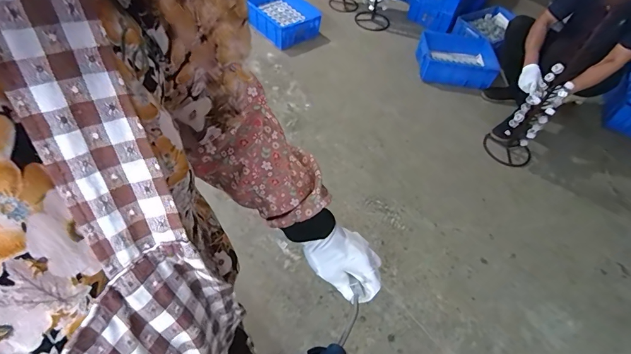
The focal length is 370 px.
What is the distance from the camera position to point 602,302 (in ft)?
4.144

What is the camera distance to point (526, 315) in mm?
1256

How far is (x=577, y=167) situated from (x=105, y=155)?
6.462 ft

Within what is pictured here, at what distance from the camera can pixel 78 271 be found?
13.6 cm

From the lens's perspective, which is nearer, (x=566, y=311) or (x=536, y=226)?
(x=566, y=311)

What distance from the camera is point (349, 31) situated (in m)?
2.298

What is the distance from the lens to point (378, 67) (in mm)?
2090

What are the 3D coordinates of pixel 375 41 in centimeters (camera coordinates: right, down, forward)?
(36.9, -83.2, 225.9)

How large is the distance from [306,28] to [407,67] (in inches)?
24.00

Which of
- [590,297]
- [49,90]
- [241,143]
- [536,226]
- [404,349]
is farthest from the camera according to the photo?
[536,226]

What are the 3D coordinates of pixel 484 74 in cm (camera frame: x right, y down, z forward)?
(87.9, -53.4, 192.2)

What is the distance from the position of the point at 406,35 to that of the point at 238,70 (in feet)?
7.215

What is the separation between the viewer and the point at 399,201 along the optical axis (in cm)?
152.3

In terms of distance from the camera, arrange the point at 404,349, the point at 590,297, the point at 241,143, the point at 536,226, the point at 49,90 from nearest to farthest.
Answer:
the point at 49,90 → the point at 241,143 → the point at 404,349 → the point at 590,297 → the point at 536,226

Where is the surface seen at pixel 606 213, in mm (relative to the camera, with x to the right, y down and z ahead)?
(1189, 151, 1507)

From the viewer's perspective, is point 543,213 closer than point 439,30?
Yes

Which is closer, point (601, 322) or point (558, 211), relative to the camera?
point (601, 322)

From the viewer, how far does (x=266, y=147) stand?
38.8 centimetres

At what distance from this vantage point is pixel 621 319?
122.8cm

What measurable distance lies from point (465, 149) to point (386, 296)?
2.801ft

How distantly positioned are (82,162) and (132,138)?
0.018 metres

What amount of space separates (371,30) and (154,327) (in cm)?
240.4

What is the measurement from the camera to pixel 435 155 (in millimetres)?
1690
